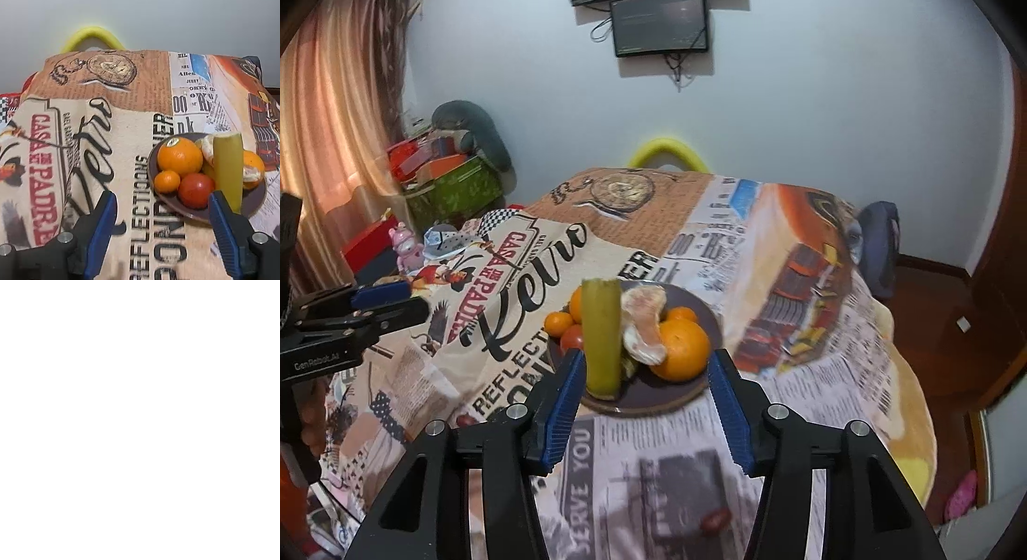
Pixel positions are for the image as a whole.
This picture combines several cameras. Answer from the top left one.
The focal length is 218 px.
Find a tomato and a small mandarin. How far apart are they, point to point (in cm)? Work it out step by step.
Tomato: pixel (196, 190), depth ≈ 26.5 cm
Small mandarin: pixel (167, 181), depth ≈ 27.2 cm
Offset across the image ≈ 3.7 cm
Depth offset = 27.2 - 26.5 = 0.7 cm
Total distance = √(offset across the image² + depth offset²) = √(3.7² + 0.7²) = 3.8 cm
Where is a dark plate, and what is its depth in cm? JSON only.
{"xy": [256, 199], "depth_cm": 29.8}
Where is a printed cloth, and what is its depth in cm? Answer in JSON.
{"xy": [93, 132], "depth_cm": 34.8}
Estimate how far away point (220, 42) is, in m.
1.393
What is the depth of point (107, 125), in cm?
38.3
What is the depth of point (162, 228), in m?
0.266
